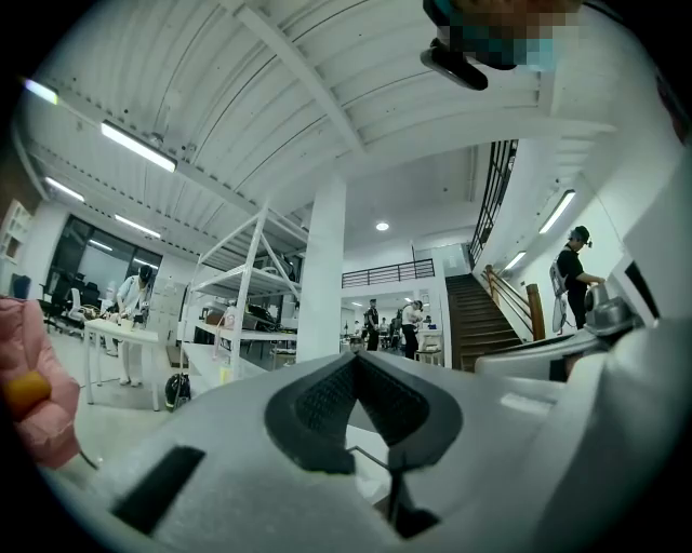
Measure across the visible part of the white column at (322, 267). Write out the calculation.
Physical size ≈ 30.1 cm
Edges: (304, 267), (342, 269)
Apparent size = √((342 − 304)² + (269 − 267)²) = 38 px
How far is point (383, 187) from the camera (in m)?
5.094
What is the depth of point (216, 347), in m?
0.850
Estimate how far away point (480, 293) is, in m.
3.784
